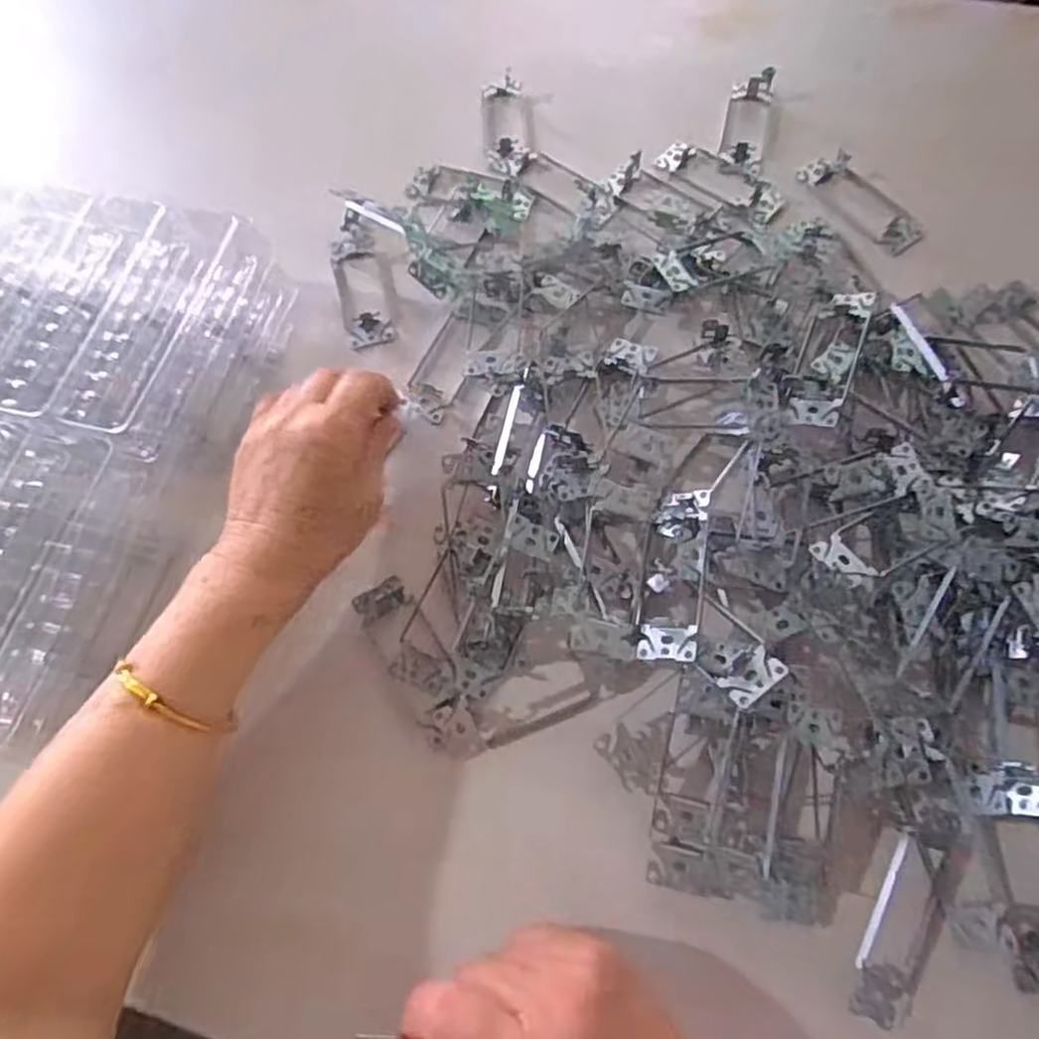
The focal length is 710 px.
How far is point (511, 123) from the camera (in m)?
0.60
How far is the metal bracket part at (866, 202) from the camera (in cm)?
54.5
